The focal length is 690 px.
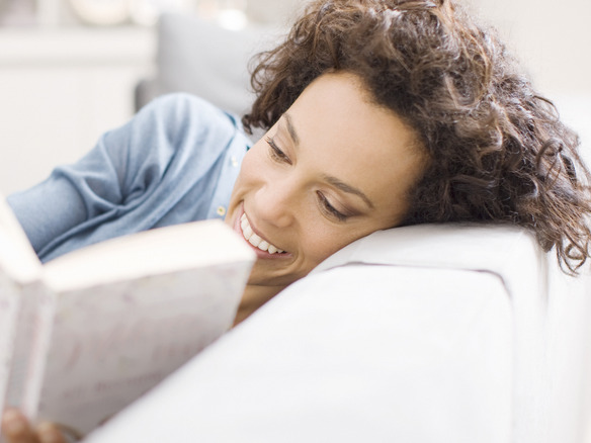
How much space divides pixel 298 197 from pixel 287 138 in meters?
0.08

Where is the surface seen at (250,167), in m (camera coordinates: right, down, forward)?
(-0.06, -0.07, 0.93)

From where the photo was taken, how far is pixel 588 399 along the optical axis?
149 centimetres

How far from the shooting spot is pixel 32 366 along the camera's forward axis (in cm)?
42

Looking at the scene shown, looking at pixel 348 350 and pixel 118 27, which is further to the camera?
pixel 118 27

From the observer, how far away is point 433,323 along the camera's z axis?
1.64 ft

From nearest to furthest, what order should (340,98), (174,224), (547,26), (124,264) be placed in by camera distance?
(124,264), (340,98), (174,224), (547,26)

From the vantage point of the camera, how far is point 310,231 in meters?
0.86

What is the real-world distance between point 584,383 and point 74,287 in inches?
46.6

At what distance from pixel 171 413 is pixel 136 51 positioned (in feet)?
8.48

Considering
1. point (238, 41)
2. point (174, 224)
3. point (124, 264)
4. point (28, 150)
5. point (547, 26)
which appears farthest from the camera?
point (28, 150)

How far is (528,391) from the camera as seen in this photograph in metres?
0.63

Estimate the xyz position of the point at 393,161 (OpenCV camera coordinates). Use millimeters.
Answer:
(116, -71, 830)

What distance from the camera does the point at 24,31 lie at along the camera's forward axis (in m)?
2.69

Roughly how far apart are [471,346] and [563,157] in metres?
0.48

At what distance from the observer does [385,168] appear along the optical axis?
83 centimetres

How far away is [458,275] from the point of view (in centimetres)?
59

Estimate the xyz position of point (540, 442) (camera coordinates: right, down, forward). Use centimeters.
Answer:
(26, 23, 74)

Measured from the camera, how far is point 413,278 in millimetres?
578

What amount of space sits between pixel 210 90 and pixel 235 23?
43.2 inches

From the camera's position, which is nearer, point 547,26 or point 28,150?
point 547,26

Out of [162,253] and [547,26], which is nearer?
[162,253]

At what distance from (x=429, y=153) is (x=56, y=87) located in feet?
7.44
